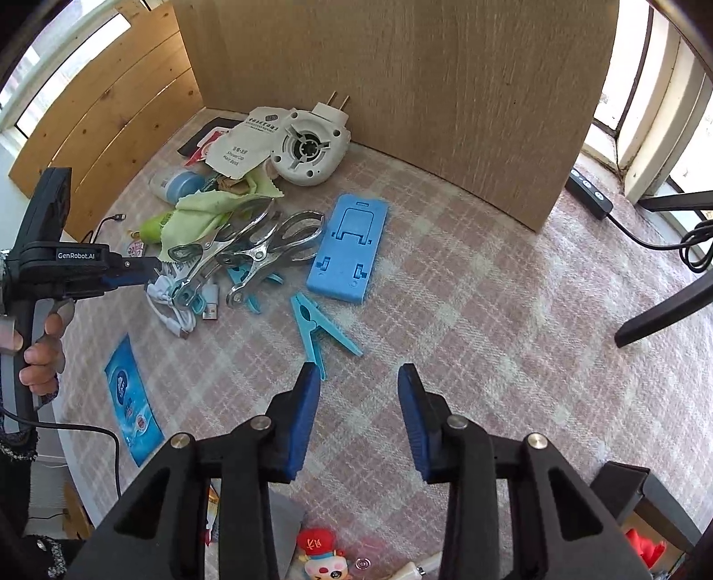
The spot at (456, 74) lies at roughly 12 cm from the camera.
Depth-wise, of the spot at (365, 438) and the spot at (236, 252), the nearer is the spot at (365, 438).
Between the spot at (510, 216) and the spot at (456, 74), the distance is 10 cm.
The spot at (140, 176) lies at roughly 35 cm from the camera.
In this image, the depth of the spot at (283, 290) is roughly 19 cm.
